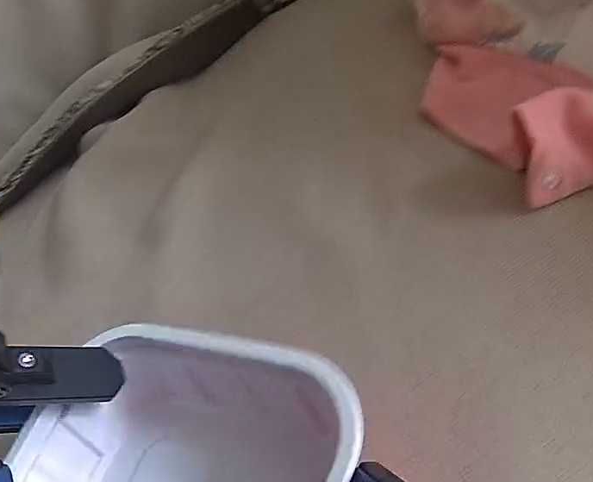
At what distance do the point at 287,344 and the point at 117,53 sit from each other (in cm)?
33.5

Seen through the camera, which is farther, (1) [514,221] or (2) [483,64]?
(2) [483,64]

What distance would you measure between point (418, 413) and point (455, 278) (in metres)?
0.054

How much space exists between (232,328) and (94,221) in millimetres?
135

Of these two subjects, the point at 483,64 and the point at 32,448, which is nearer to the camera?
the point at 32,448

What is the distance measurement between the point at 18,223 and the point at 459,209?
297 millimetres

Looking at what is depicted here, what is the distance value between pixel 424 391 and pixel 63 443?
113 millimetres

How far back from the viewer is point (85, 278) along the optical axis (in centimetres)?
31.4

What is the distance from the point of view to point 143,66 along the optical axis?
0.438 m

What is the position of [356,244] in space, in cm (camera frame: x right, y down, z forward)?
(2.4, 0.1, 25.7)

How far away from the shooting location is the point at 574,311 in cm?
19.7

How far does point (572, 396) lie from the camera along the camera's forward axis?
0.178m

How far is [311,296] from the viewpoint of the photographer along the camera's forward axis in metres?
0.247

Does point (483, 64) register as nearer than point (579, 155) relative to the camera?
No

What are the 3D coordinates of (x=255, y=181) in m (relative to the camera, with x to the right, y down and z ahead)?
(-0.019, -0.029, 0.312)

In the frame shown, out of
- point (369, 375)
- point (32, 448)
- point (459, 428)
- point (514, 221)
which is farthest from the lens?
point (514, 221)

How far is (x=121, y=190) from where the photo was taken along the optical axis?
0.356m

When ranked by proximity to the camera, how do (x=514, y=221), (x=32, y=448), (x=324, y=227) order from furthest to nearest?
1. (x=324, y=227)
2. (x=514, y=221)
3. (x=32, y=448)

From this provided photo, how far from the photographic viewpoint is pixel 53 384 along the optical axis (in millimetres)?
173

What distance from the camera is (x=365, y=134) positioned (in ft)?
1.013

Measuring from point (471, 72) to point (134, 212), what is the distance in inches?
7.40

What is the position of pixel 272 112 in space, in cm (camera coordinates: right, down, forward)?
(-1.2, -7.2, 35.7)

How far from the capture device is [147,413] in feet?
0.620
